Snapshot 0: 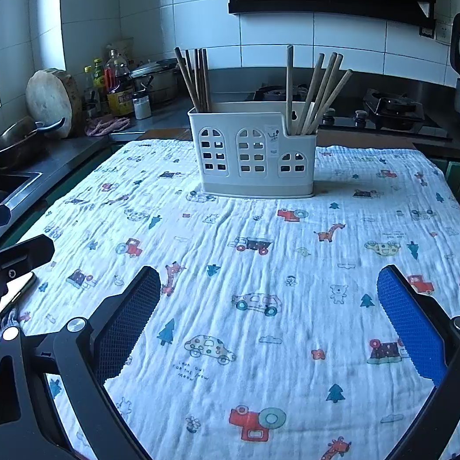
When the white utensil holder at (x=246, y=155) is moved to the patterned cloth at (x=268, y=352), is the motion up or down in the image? Down.
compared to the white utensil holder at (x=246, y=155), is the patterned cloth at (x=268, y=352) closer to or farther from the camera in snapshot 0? Closer.
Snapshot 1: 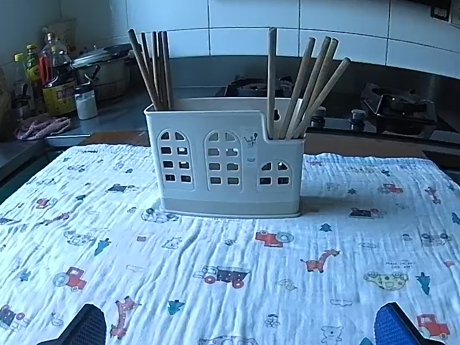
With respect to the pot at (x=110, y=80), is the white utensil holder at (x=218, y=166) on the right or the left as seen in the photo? Right.
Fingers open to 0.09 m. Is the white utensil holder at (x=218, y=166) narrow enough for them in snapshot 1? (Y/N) N.
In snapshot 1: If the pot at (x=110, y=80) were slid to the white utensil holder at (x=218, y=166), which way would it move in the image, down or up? Down.
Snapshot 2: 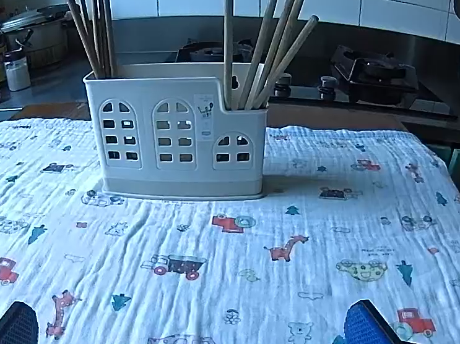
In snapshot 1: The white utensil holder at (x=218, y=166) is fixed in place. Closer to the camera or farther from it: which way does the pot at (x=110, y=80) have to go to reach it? Closer.
